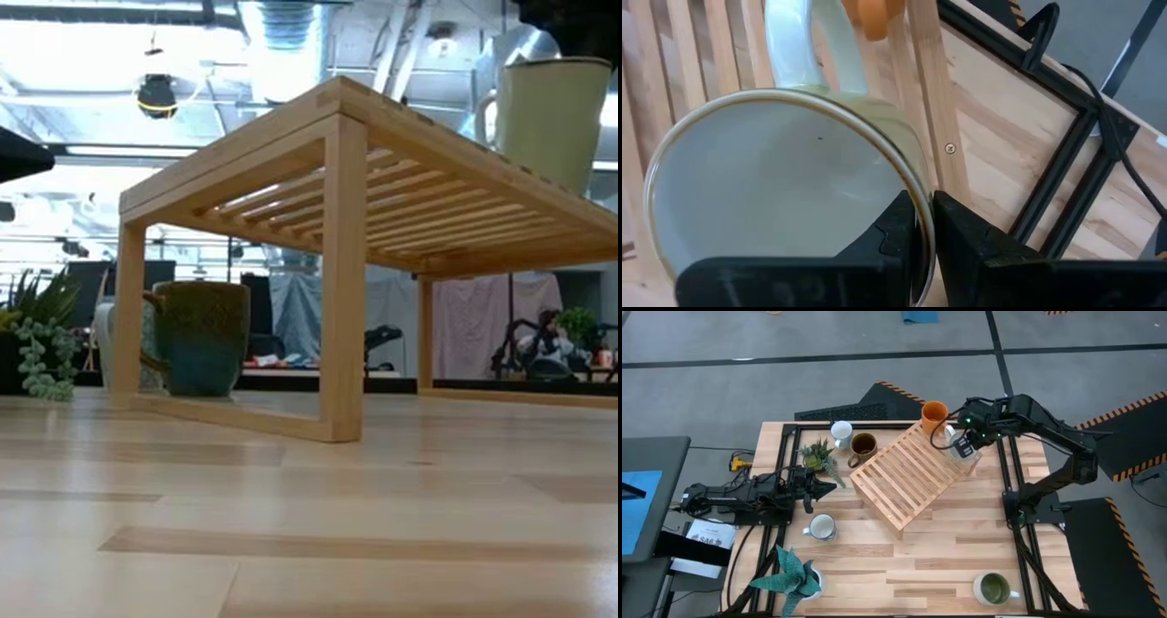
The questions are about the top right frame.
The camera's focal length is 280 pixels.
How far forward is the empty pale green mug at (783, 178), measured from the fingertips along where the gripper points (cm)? 1.8
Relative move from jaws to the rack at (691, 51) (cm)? left by 17.5, then up by 5.7, then forward by 13.5
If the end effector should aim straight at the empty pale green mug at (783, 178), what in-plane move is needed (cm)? left by 6.3, then up by 0.1
